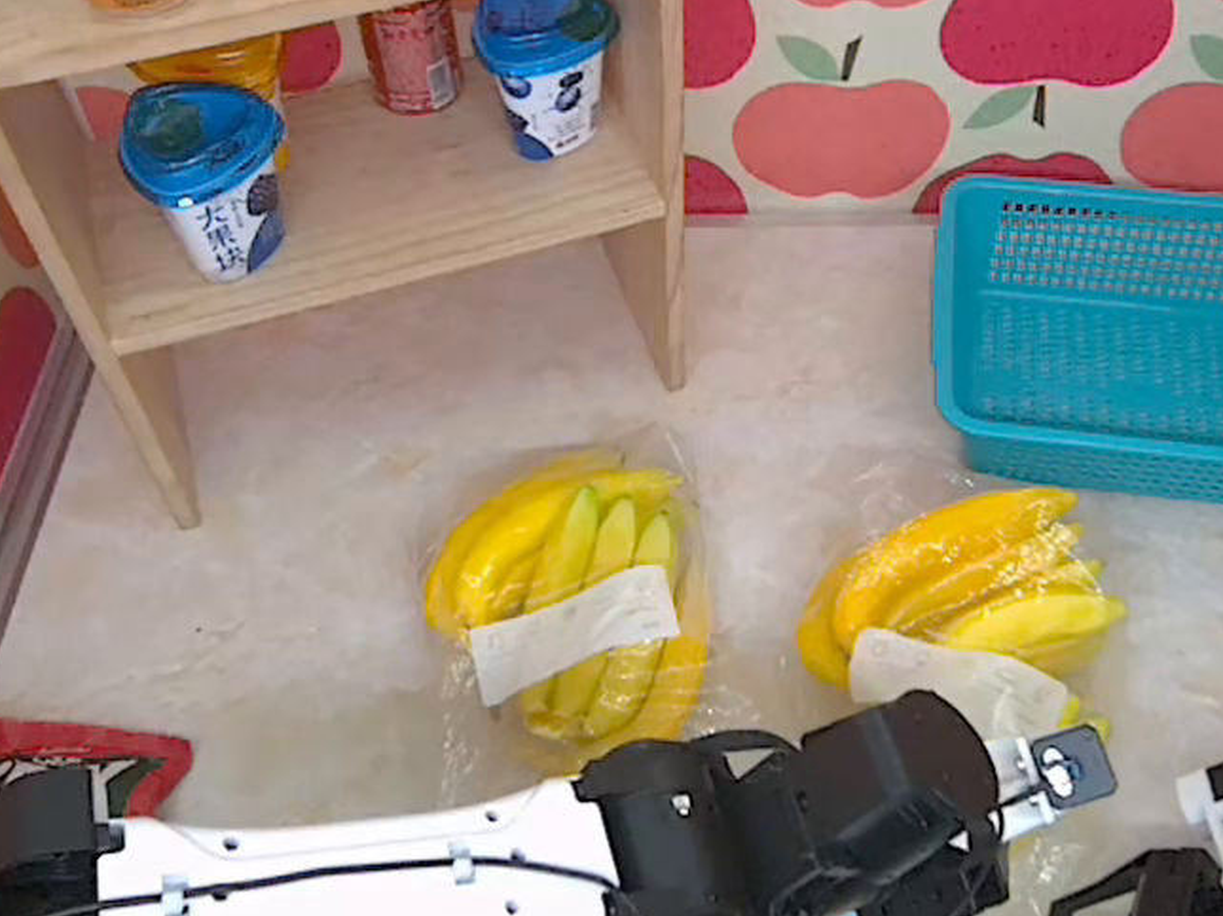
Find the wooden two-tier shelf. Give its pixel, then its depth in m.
(262, 35), 0.748 m
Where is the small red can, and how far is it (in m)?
(414, 48), 0.951 m
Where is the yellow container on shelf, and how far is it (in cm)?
(255, 63), 89.2 cm
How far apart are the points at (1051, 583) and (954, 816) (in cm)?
38.8
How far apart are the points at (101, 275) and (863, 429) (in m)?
0.57
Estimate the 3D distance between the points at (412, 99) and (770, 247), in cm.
37.1
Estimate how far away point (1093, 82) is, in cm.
117.4
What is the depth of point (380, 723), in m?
0.94
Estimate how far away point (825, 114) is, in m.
1.19
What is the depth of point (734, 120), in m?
1.20
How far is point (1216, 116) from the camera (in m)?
1.19
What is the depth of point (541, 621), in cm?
90.2
